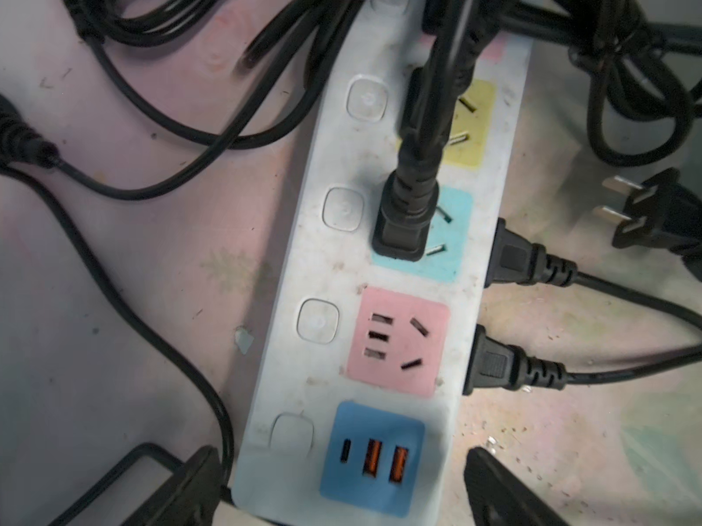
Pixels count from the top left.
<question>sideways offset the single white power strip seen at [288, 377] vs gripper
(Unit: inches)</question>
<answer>0.8 inches to the left</answer>
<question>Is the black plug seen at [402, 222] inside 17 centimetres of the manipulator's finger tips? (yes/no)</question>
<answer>Yes</answer>
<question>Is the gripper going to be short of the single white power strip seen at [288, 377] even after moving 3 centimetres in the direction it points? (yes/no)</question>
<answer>No</answer>
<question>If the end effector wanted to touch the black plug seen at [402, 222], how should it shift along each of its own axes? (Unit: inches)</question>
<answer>0.7 inches to the right, then 2.4 inches up, then 1.1 inches forward</answer>
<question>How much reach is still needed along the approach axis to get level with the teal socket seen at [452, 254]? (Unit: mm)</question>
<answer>39 millimetres</answer>
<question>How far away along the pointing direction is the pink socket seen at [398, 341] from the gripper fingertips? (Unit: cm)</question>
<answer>2.5 centimetres</answer>
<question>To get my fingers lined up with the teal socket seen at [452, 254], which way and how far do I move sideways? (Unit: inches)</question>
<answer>1.6 inches to the right</answer>
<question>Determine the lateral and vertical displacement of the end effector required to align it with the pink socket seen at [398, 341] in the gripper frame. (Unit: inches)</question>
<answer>0.8 inches to the right, then 0.8 inches up</answer>
